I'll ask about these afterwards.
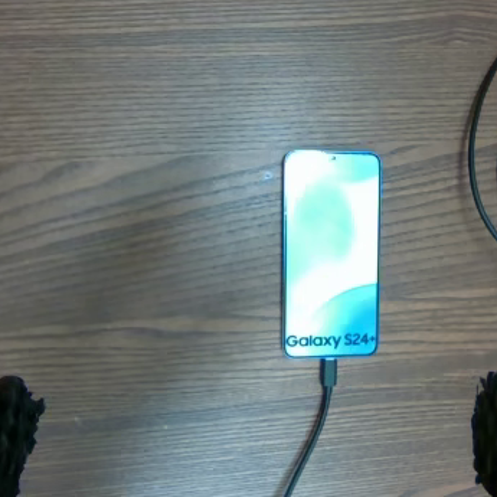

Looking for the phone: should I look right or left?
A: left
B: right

B

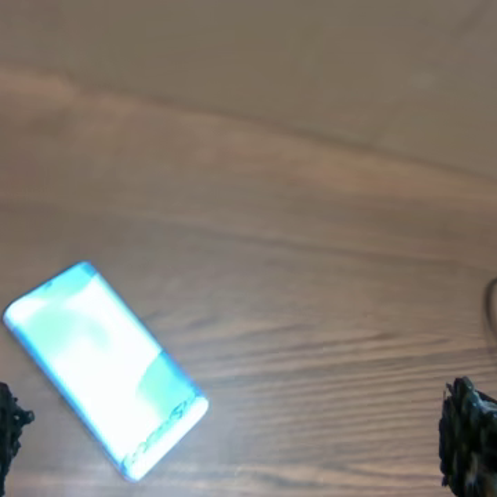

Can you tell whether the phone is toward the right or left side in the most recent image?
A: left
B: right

A

